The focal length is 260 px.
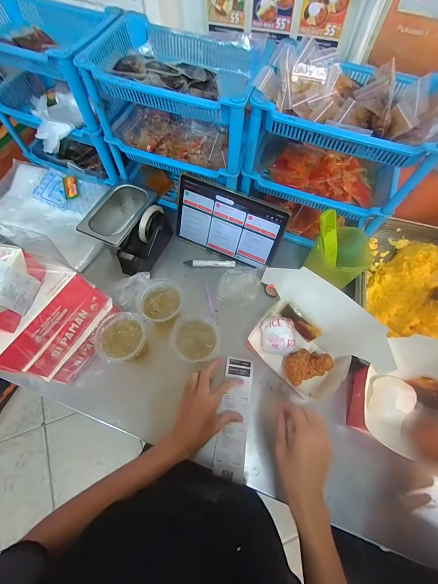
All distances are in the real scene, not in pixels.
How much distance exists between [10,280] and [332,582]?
21.59 inches

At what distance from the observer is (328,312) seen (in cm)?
50.1

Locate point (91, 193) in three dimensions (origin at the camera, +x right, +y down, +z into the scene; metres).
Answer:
(-0.332, -0.257, 0.681)

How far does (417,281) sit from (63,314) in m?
0.713

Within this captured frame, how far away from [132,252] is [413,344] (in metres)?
0.571

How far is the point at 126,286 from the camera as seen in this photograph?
55.1 cm

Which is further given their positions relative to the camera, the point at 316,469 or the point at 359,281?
the point at 359,281

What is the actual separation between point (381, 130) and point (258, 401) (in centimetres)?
52.7

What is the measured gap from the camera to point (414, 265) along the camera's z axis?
606 mm

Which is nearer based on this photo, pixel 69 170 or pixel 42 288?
pixel 42 288

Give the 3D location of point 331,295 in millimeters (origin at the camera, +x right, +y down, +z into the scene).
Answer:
(197, 6, 460)

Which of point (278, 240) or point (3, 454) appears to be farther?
point (3, 454)

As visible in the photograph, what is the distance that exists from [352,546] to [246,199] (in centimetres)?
91.2

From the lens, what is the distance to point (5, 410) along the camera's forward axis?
1289 millimetres

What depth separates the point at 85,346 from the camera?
0.512m

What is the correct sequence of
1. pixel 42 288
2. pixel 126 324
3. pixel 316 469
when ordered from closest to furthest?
1. pixel 316 469
2. pixel 42 288
3. pixel 126 324

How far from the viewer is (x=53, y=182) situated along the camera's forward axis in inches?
27.15

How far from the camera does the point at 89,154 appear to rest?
2.500ft

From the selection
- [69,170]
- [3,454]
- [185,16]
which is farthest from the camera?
[3,454]

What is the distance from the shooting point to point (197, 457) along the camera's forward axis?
0.475 meters

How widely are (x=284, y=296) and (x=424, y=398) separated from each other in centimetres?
33.1

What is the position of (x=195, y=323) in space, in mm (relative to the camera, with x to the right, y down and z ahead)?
(-44, 59, 492)

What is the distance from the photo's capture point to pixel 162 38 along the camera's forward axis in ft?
1.712
